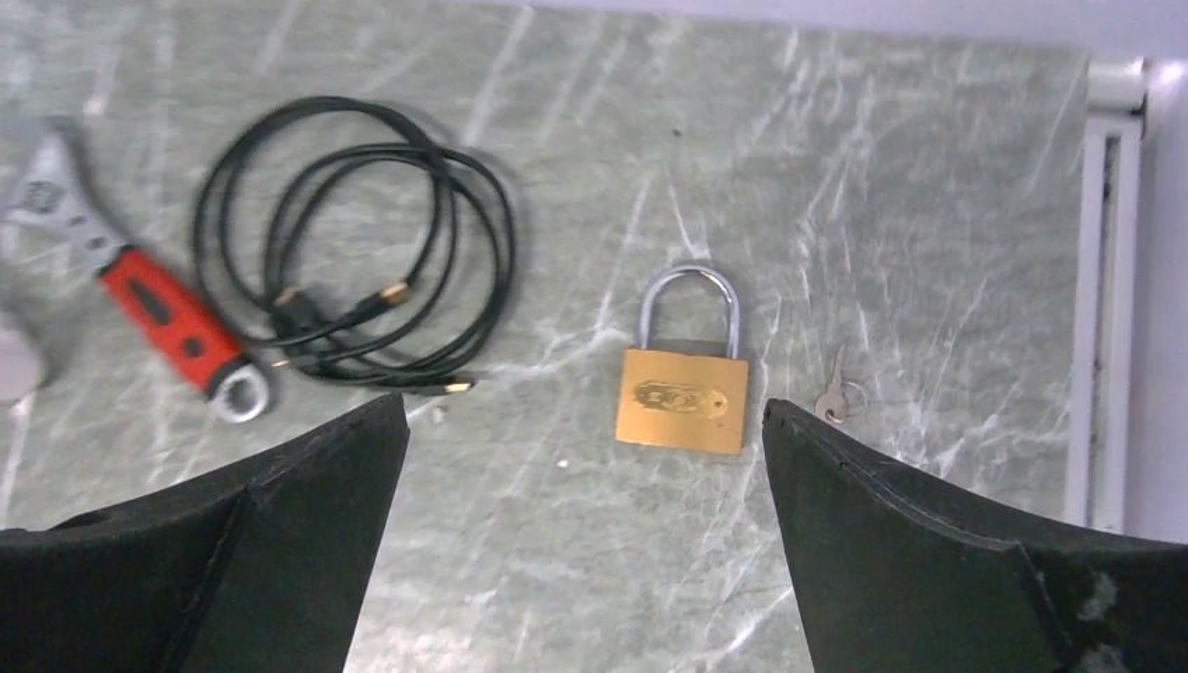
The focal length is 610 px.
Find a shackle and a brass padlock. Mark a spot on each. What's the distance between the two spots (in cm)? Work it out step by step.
Shackle: at (687, 269), depth ≈ 34.1 cm
Brass padlock: at (682, 393), depth ≈ 32.1 cm
Offset across the image ≈ 6.7 cm
Depth offset = 34.1 − 32.1 = 2.0 cm
Distance = √(offset across the image² + depth offset²) = √(6.7² + 2.0²) = 7.0 cm
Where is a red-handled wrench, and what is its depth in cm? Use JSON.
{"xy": [51, 202], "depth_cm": 37.2}
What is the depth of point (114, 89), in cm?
39.1
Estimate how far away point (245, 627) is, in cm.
8.4
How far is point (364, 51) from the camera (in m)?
0.379
